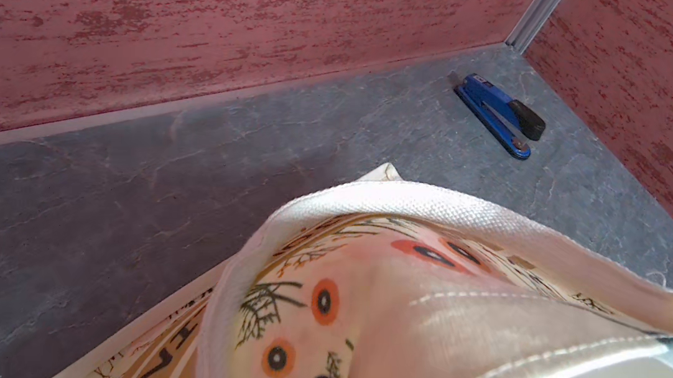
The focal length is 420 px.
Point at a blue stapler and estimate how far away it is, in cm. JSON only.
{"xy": [484, 97], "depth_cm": 67.7}
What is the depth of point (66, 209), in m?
0.406
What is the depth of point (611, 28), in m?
0.764
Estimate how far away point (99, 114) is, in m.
0.499
